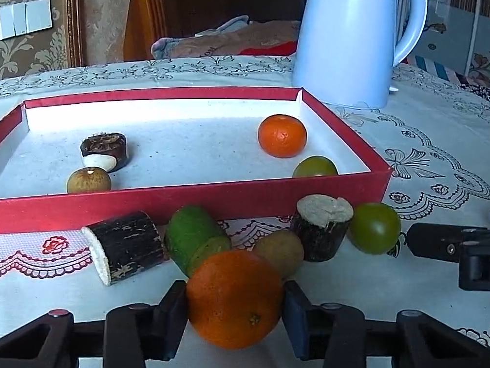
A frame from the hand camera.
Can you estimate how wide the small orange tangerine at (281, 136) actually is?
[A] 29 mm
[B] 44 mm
[B]
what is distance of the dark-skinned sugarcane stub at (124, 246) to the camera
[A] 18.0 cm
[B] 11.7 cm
[A]
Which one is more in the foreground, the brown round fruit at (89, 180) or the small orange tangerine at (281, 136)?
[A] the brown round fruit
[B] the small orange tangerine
[A]
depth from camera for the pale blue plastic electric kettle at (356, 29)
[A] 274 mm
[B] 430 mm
[B]
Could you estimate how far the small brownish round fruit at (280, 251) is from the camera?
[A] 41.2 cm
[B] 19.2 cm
[B]
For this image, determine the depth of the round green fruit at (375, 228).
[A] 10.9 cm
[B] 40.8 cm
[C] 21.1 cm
[C]
